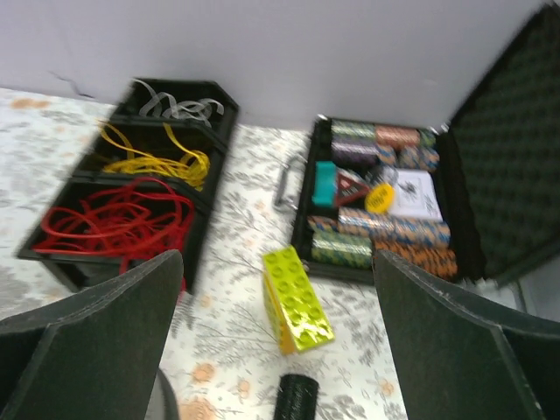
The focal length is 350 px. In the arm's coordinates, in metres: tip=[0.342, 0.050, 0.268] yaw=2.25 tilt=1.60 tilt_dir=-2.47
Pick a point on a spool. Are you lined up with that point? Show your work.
Spool: pixel (331, 248)
Spot straight below the gripper: (277, 395)
Error right in the picture: about 0.062 m
Error up in the picture: about 0.153 m
Picture right, in the arm's axes = (cos(yaw), sin(yaw)) = (cos(2.25), sin(2.25)) = (-0.628, 0.778)
Picture up, in the arm's axes = (-sin(yaw), cos(yaw)) = (-0.778, -0.628)
Move = error right * picture right + error up * picture up = 0.062 * (-0.628, 0.778) + 0.153 * (-0.778, -0.628) = (-0.158, -0.048) m
Goal = tip + move = (0.342, 0.050) + (-0.158, -0.048) = (0.184, 0.002) m
Distance to move = sqrt((-0.158)^2 + (-0.048)^2) = 0.165 m
Lined up (within 0.02 m)? 0.165 >= 0.02, so no
